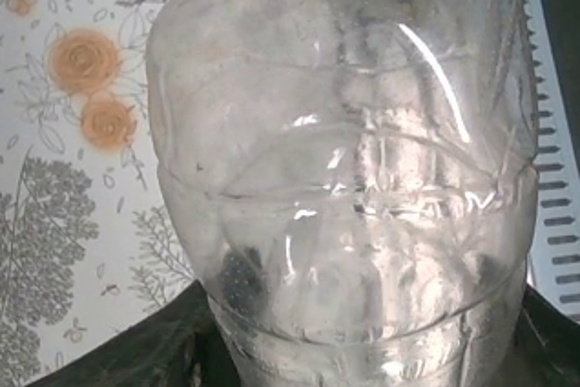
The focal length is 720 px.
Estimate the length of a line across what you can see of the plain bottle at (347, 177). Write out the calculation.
Real size ≈ 4.9 cm
Endpoints: (159, 177), (537, 177)
Apparent size = 537 − 159 = 378 px
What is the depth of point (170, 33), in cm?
9.0
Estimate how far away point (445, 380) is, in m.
0.087
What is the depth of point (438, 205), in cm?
8.2
